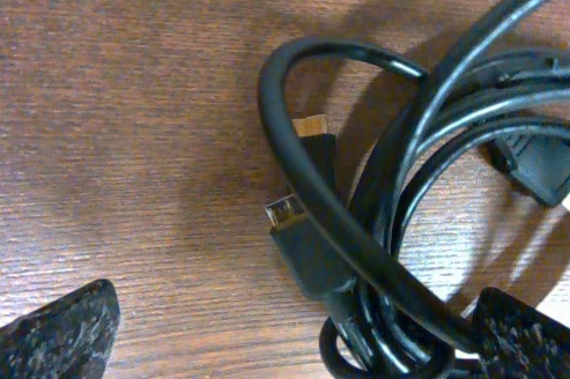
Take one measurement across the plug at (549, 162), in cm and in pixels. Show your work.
Real size ≈ 2.0 cm
Endpoints: (531, 196), (561, 141)
Apparent size = √((561 - 531)² + (196 - 141)²) = 63 px
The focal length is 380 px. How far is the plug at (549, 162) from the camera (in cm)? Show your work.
Distance = focal length · real size / apparent size = 380 · 2.0 / 63 = 12.1 cm
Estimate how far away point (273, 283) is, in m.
0.123
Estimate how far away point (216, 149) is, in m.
0.117
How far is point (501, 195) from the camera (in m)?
0.132
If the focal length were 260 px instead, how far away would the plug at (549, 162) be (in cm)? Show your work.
Distance = focal length · real size / apparent size = 260 · 2.0 / 63 = 8.3 cm
